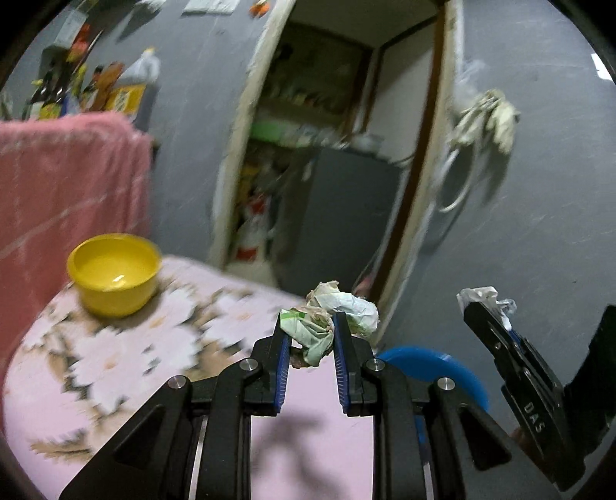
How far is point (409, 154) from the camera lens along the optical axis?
1140 millimetres

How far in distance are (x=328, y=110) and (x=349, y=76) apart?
15.89 inches

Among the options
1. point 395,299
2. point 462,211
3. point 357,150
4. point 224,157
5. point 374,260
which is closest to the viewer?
point 224,157

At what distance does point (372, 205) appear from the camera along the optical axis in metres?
1.191

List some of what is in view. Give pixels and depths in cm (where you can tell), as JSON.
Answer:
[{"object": "wall", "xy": [545, 179]}, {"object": "grey cabinet", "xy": [347, 215], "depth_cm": 116.6}, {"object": "crumpled greenish paper wad", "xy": [313, 332], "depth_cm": 10.6}, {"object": "pink floral table", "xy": [116, 357]}, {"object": "open doorway", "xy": [327, 154], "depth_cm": 100.6}, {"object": "yellow bowl", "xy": [116, 273], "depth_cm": 26.9}]

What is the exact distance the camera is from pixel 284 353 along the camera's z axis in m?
0.089

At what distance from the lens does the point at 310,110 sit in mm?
1691

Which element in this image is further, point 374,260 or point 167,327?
point 374,260

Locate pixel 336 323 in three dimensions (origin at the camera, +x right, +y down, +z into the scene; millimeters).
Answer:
(13, 30, 109)

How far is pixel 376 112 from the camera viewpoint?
1506mm

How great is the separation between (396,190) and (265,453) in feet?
4.246

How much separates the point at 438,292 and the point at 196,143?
1.007 m

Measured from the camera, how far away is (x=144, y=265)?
291 millimetres

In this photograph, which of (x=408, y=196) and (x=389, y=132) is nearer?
(x=408, y=196)

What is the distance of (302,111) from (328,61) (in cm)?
56.0

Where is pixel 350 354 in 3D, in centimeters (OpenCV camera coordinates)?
(1.6, 3.7, 8.5)

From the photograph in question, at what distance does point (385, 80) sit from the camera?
136.0cm

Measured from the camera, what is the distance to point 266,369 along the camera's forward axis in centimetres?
7.7
